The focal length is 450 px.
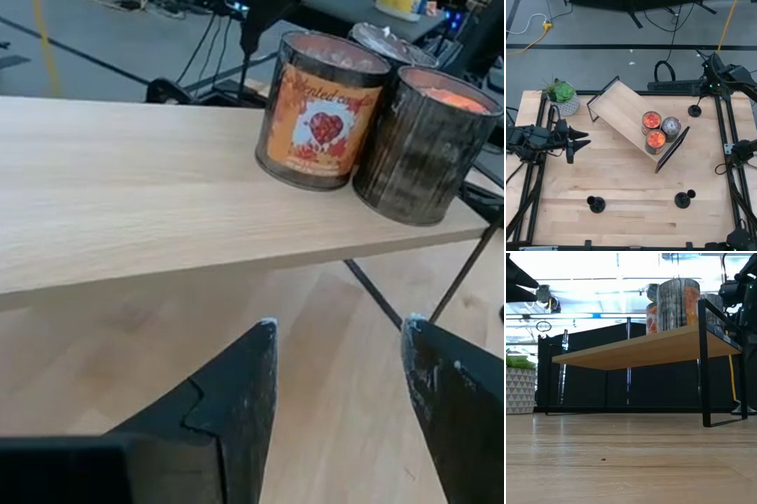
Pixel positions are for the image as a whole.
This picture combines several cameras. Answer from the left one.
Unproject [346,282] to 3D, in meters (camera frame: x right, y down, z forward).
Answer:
(0.103, 0.033, 0.485)

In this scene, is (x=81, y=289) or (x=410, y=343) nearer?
(x=410, y=343)

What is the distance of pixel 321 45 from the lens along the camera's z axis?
12.51 inches

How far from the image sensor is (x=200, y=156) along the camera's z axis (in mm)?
330

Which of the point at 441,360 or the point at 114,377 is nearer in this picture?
the point at 441,360

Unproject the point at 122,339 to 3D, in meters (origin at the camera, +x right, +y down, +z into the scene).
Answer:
(-0.102, 0.070, 0.372)

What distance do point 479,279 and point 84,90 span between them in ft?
8.813

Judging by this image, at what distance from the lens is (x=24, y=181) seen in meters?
0.263

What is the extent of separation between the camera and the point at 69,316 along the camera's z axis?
379mm

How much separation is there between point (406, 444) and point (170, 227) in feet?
0.819

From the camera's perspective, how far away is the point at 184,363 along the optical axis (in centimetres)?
36.5

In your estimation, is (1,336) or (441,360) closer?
(441,360)

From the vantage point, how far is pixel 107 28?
11.764ft

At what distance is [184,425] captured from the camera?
61 mm

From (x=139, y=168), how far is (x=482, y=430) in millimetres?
270

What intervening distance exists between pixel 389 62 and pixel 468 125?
85 mm

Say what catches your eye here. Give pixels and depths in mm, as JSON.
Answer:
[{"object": "candle jars", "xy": [382, 119], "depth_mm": 301}, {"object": "wooden shelf", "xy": [54, 182], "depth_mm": 269}]

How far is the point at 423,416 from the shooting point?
0.296 feet
